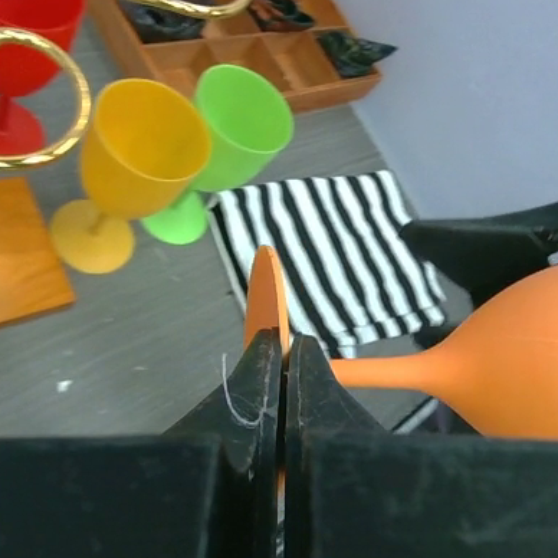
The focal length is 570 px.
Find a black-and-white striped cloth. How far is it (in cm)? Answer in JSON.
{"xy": [357, 288], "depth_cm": 64.4}
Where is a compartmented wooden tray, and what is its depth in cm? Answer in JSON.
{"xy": [265, 53], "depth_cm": 67.7}
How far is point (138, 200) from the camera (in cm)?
39.5
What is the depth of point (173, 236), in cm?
55.3
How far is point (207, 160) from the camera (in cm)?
43.9
